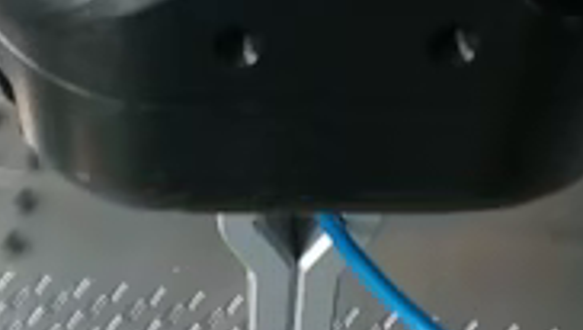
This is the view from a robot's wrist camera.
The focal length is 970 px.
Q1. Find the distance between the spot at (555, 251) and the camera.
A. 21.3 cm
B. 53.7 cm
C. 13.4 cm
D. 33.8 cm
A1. B

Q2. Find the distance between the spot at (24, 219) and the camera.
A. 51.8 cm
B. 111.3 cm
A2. A

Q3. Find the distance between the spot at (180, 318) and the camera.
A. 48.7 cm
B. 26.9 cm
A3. A

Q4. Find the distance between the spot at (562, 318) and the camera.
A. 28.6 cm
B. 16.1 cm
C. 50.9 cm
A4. C

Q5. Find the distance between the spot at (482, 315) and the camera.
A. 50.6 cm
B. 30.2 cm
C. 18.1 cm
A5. A

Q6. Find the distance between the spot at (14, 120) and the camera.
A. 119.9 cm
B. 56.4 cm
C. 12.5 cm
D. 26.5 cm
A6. B

